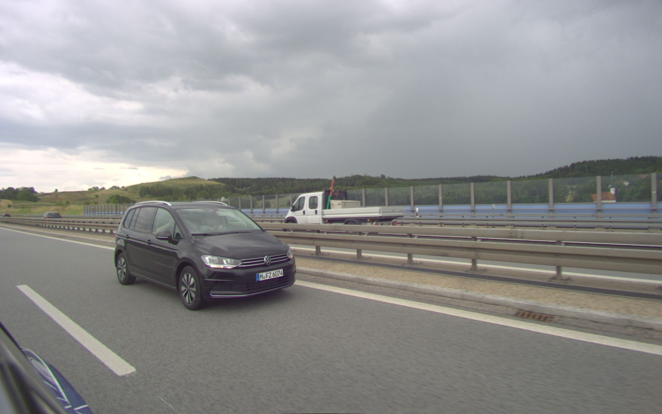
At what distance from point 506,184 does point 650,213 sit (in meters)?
6.14

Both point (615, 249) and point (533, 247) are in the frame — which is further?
point (533, 247)

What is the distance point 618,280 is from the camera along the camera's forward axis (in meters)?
5.65

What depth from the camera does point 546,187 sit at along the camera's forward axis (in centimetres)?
1836

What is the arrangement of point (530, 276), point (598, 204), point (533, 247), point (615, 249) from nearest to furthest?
point (615, 249), point (533, 247), point (530, 276), point (598, 204)

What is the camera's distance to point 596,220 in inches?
621

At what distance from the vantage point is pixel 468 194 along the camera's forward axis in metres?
20.8

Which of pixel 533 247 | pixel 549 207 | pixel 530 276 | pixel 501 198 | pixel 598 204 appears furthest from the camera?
pixel 501 198

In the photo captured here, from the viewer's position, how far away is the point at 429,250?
6675 millimetres

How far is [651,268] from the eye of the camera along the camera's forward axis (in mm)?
4606

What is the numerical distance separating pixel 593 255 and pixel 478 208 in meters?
16.4

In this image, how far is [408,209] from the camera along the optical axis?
547 inches

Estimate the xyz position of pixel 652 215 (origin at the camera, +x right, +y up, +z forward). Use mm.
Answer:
(13998, -413, 14734)

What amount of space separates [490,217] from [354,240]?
46.1ft

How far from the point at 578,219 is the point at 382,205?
1059 cm

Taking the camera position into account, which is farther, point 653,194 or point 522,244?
point 653,194

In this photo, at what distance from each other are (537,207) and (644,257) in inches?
617

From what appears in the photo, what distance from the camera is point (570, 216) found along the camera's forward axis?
54.4 ft

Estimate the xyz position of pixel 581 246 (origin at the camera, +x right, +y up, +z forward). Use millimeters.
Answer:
(3889, -600, 5234)

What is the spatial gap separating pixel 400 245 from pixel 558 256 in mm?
2731

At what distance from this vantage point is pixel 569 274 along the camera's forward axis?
655 centimetres

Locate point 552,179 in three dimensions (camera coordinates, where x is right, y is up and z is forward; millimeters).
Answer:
(11870, 1321, 18050)

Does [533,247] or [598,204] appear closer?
[533,247]
